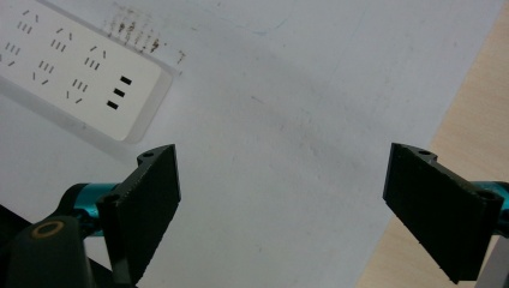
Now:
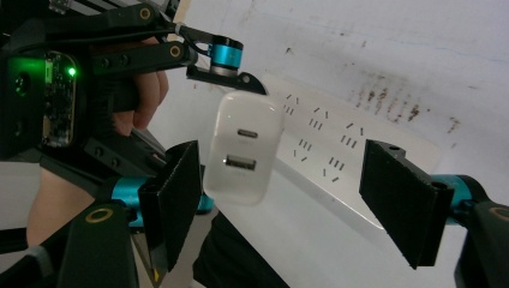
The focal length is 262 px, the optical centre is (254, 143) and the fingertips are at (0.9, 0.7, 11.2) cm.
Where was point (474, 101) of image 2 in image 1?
[194, 39]
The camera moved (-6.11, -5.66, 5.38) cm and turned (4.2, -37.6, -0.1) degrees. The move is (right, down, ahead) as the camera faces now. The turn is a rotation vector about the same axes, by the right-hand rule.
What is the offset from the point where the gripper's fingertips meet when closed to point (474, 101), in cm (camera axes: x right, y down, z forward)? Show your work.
Same point in image 1: (194, 39)
Lens distortion: small
With the camera's turn undone = (194, 39) rotated by (-4.2, 37.6, 0.1) degrees = (374, 55)
Shift in x = 374 - 474 = -100 px
Pixels from centre = 374 - 254 = 120 px
Depth = (focal length * move right - pixels from centre * move ahead) / shift = (262 * (-6.11) - 120 * 5.38) / (-100) = (-1600.82 - 645.6) / (-100) = -2246.42 / (-100) = 22.5 cm
Right of the camera: about 19.2 cm
Down from the camera: about -3.7 cm
Offset = (right, down, depth) - fingertips = (19.2, -3.7, 22.5) - (0.9, 0.7, 11.2) = (18.3, -4.4, 11.3) cm
Between the fingers? no
